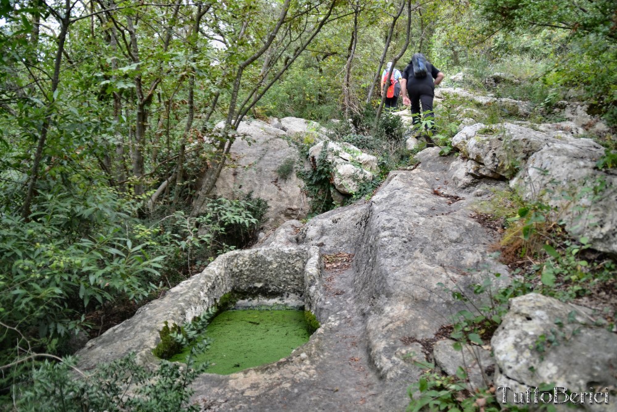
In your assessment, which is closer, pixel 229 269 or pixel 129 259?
pixel 129 259

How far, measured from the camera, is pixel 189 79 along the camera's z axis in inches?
260

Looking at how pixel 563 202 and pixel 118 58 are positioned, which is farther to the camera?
pixel 118 58

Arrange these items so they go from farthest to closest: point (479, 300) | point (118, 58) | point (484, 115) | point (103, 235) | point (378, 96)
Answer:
1. point (378, 96)
2. point (484, 115)
3. point (118, 58)
4. point (103, 235)
5. point (479, 300)

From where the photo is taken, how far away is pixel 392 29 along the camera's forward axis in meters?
9.54

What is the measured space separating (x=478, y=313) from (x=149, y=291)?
3767mm

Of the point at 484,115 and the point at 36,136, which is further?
the point at 484,115

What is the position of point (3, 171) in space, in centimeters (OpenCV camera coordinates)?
(-324, -37, 421)

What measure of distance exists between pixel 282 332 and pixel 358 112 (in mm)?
6734

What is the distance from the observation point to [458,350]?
8.22ft

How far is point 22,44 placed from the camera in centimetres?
354

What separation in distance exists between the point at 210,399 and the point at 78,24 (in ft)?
23.0

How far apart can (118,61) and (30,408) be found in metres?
5.93

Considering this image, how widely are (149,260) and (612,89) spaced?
207 inches

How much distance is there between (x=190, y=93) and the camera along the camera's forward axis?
6949 mm

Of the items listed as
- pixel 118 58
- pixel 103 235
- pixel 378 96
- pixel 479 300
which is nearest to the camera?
pixel 479 300

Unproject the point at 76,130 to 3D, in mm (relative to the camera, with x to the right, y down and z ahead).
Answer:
(-2312, -755, 3938)

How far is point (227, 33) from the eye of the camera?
6660mm

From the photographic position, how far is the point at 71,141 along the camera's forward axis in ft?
12.4

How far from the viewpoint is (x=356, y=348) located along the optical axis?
367cm

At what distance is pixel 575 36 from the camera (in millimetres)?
3996

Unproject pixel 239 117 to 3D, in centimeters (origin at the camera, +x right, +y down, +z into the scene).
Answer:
(-134, -172, 766)

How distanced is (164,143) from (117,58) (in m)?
2.15
